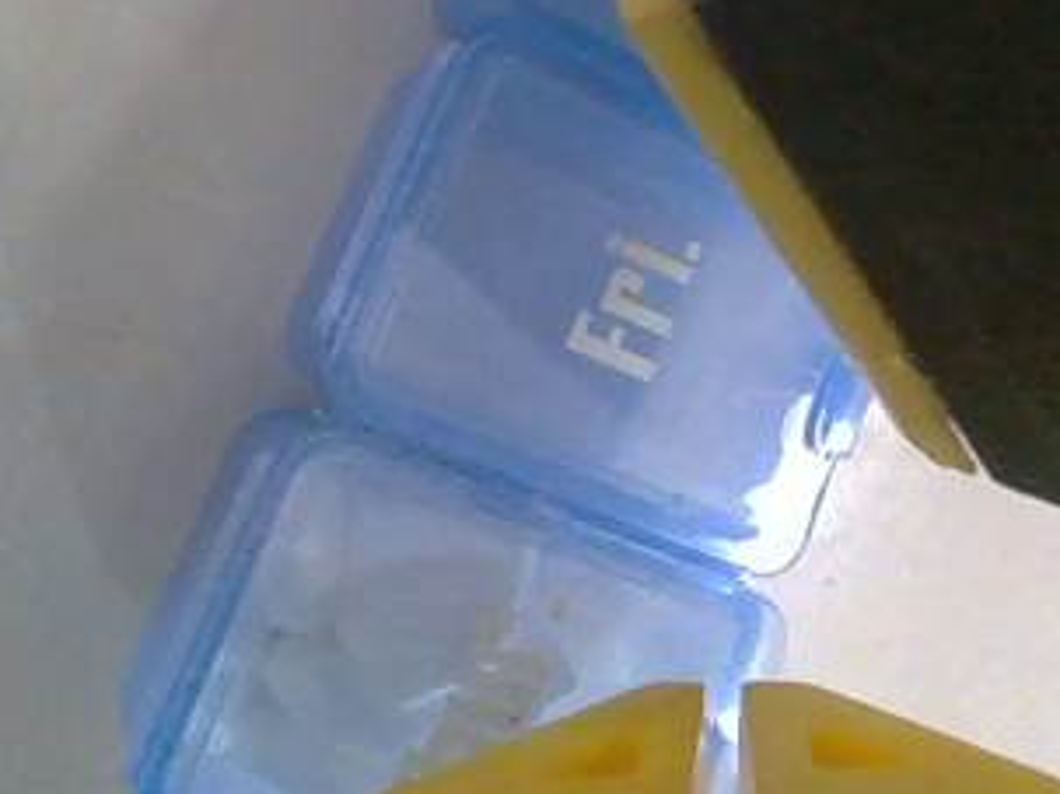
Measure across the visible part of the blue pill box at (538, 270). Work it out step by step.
Real size ~ 4.1 cm
Edges: (354, 184), (858, 419)
Size in the image = sqrt((858 - 354)**2 + (419 - 184)**2) = 556 px
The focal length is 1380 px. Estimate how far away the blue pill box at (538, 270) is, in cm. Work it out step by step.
Distance = focal length * real size / size in the image = 1380 * 4.1 / 556 = 10.2 cm
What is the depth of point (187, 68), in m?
0.102
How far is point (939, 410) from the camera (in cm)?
7.2
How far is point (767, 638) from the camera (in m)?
0.121
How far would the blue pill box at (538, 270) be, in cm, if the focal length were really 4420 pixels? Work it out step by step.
Distance = focal length * real size / size in the image = 4420 * 4.1 / 556 = 32.6 cm
